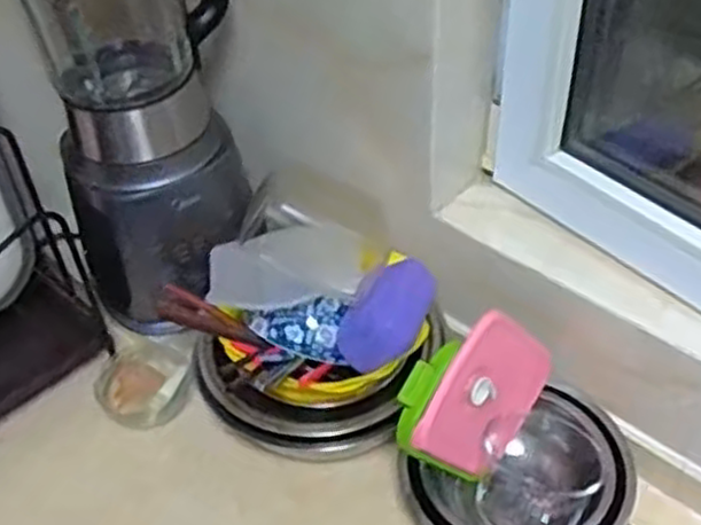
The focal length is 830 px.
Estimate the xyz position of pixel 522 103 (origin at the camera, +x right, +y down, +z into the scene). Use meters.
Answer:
(0.170, -0.157, 0.815)

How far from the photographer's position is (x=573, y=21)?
729 mm

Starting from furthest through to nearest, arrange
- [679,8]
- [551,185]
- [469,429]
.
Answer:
[679,8]
[551,185]
[469,429]

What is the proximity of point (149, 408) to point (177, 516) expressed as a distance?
12.1 cm

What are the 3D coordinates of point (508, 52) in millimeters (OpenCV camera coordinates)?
(151, -201, 787)

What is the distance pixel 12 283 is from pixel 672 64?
31.45 inches

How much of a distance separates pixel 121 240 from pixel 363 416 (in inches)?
13.13

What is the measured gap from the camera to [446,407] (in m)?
0.730

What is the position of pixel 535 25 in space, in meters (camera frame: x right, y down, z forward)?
(0.167, -0.215, 0.748)

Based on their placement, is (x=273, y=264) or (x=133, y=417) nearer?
(x=273, y=264)

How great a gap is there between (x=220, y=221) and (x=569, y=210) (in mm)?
372

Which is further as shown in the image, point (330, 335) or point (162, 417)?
point (162, 417)

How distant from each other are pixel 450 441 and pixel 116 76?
510mm

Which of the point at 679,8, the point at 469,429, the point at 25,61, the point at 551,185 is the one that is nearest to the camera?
the point at 469,429

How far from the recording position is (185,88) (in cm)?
85.8

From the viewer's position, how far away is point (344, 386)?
80.8cm

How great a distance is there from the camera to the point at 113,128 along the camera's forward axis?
2.814 feet

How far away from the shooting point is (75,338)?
3.148ft

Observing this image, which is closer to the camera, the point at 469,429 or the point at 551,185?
the point at 469,429

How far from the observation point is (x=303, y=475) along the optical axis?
0.890 metres

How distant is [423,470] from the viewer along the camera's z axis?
798 mm

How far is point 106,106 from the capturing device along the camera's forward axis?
0.841 meters

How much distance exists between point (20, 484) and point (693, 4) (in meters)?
1.213
